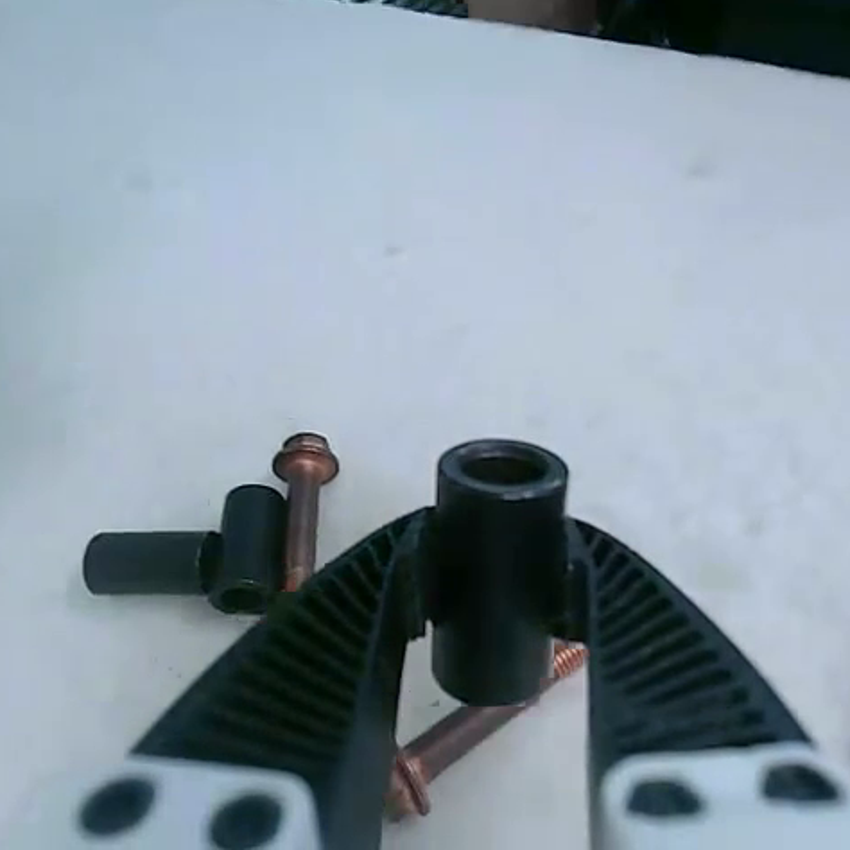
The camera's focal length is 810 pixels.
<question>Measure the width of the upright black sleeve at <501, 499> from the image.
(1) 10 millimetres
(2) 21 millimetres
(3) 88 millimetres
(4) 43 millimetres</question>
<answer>2</answer>
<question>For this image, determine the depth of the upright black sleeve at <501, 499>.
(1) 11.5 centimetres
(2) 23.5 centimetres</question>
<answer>1</answer>
